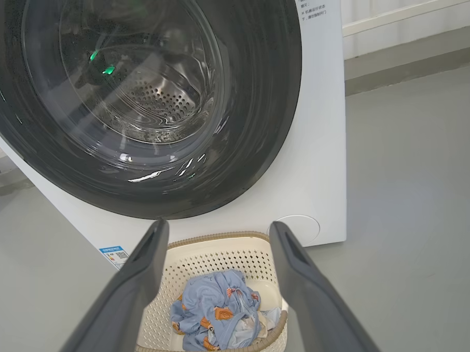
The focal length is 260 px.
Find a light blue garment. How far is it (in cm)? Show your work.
Pixel: (217, 289)
Edge pixels: (176, 322), (259, 299)
Size in pixels = √((259 - 176)² + (322 - 299)²) = 86 px
Physical size ≈ 16.5 cm
Depth = focal length · physical size / size in pixels = 260 · 16.5 / 86 = 49.9 cm
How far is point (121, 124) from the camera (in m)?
0.458
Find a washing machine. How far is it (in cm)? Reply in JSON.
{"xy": [159, 104], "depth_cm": 43.9}
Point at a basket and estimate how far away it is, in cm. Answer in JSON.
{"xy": [237, 250], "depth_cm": 51.7}
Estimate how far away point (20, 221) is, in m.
1.152
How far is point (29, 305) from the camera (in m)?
0.724
